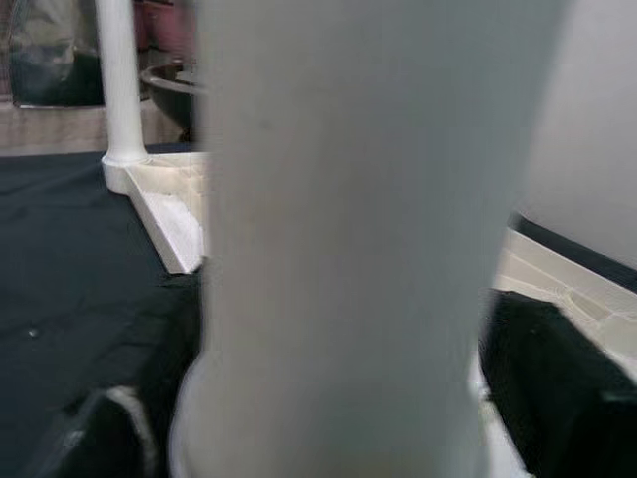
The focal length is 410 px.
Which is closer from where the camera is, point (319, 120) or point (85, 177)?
point (319, 120)

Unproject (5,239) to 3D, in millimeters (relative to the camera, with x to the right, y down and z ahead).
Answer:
(-286, -1, 364)

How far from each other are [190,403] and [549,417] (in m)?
0.061

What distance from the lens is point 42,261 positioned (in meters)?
0.344

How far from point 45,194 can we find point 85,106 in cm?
46.5

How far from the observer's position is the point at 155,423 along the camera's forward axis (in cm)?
6.3

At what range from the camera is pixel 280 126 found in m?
0.057

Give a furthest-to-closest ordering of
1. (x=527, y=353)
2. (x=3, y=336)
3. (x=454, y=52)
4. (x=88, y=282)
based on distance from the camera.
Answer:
1. (x=88, y=282)
2. (x=3, y=336)
3. (x=527, y=353)
4. (x=454, y=52)

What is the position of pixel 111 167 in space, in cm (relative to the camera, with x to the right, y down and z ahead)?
(-23.9, -8.3, 45.9)

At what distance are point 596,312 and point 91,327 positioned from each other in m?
0.418

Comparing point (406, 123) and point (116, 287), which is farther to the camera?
point (116, 287)

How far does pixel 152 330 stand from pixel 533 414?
0.067 m

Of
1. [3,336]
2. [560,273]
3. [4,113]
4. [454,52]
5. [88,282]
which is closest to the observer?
[454,52]

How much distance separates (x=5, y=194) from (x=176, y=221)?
0.199m

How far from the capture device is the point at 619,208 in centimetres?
49.6

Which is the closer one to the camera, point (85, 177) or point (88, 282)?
point (88, 282)

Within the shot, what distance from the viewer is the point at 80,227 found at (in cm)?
40.0

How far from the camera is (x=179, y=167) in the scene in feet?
1.632

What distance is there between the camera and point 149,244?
15.35 inches

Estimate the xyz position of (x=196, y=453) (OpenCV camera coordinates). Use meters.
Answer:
(-0.021, 0.036, 0.069)

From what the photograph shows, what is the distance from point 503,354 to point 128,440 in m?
0.068

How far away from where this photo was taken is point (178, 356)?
0.071 metres

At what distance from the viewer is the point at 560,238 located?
54.2 cm
